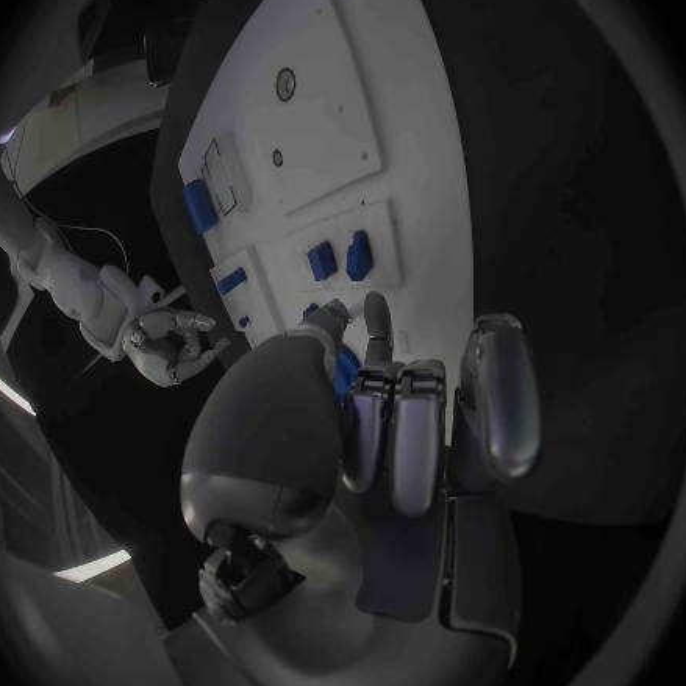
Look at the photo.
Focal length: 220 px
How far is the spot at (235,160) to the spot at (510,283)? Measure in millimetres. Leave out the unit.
274

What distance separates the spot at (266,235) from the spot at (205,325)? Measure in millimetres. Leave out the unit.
151

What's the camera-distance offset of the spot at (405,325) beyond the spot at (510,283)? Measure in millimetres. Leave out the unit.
63

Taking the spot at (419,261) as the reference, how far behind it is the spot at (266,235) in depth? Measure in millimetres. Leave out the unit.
77

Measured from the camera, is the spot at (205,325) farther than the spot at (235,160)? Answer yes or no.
Yes

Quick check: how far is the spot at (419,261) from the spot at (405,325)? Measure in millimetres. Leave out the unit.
50

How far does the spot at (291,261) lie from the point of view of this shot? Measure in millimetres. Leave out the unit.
211

